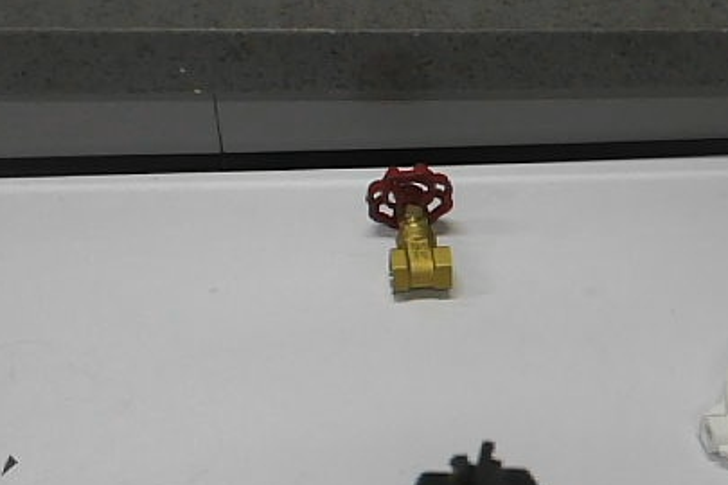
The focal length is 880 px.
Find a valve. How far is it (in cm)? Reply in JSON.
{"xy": [408, 200], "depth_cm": 51.8}
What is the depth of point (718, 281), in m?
0.526
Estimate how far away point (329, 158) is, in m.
0.591
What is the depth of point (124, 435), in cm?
41.6
